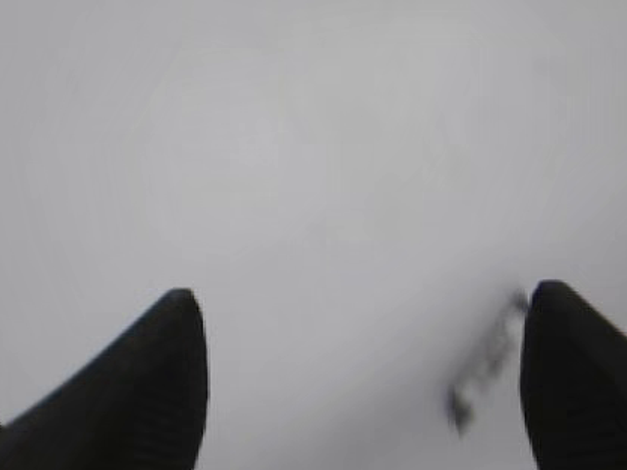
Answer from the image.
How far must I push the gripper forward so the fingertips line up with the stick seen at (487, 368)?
approx. 15.1 cm
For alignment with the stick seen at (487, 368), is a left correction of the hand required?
no
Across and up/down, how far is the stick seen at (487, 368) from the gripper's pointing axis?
5.2 cm right and 12.5 cm down
